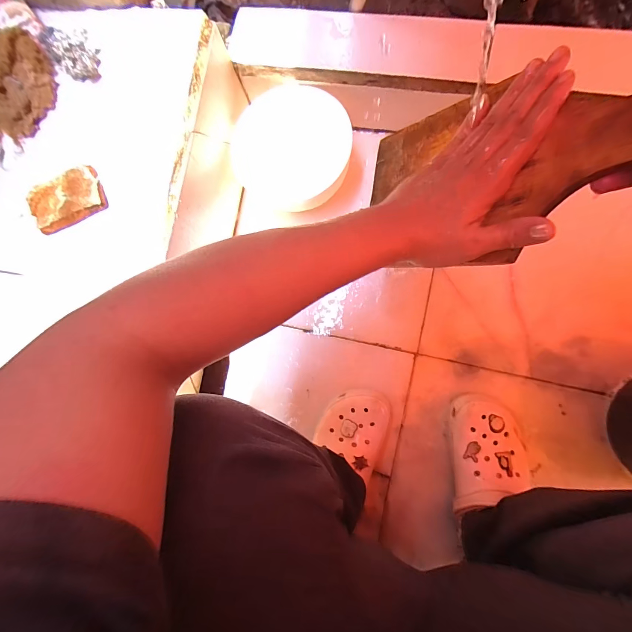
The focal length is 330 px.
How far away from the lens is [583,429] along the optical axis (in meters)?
0.52

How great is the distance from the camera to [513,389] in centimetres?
54.0

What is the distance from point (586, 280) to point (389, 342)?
0.33 metres

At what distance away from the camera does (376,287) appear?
0.59 meters

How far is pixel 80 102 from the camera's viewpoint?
0.47 metres

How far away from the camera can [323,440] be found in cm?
53.1

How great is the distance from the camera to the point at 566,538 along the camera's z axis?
0.29 metres

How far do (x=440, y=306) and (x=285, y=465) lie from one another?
44.9 cm

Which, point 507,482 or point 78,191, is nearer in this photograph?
point 78,191

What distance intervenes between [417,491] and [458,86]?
2.071 ft

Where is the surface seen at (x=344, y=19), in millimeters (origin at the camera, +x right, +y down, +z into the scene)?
(43, -453, 505)

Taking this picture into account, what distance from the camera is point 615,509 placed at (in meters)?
0.27

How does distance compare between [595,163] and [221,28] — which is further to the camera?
[221,28]

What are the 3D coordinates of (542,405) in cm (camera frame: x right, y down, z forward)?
(36.4, 14.3, 53.0)

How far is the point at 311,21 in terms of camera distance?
0.51 meters

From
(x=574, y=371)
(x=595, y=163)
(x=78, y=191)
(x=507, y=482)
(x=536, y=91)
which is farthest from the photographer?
(x=574, y=371)

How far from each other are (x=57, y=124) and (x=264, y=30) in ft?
1.11

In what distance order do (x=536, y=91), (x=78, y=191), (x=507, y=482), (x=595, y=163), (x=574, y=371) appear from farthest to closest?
(x=574, y=371) → (x=507, y=482) → (x=78, y=191) → (x=536, y=91) → (x=595, y=163)

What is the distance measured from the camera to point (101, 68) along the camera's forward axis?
0.45m

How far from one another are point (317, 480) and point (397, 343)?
0.40m

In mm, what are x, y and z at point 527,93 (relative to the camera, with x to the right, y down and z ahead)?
(165, -174, 258)

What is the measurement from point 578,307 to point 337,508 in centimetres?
53.3

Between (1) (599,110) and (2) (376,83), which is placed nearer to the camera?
(1) (599,110)
